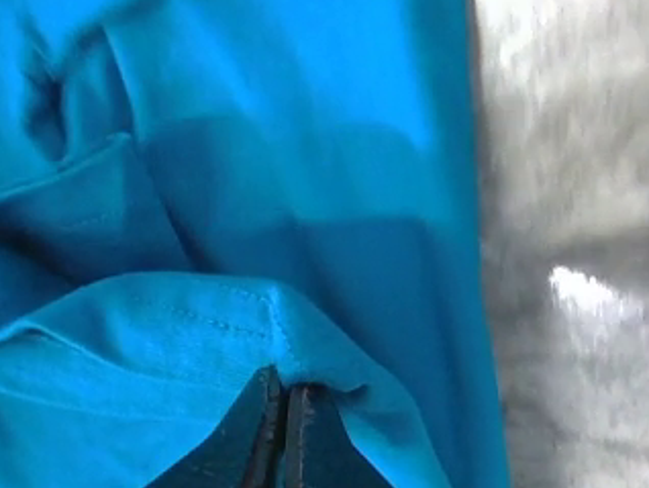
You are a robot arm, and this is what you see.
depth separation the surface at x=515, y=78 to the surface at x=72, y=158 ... 2 inches
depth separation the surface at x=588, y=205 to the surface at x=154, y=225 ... 2 inches
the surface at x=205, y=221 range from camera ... 8 inches
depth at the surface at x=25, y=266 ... 8 inches
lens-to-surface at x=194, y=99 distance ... 8 inches
